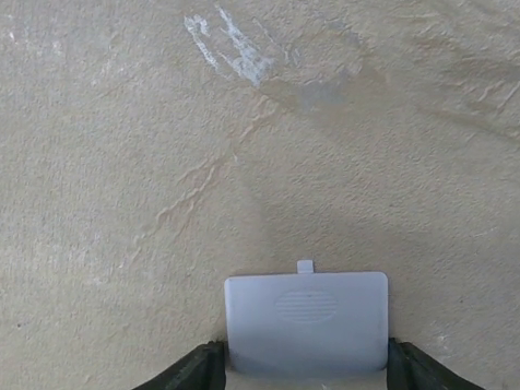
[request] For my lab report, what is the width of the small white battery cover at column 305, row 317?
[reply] 49 mm
